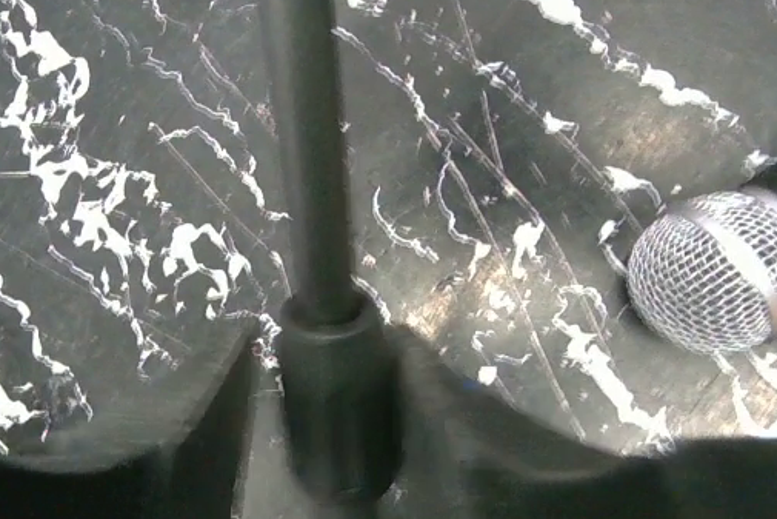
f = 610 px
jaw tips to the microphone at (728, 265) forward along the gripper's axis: 3 centimeters
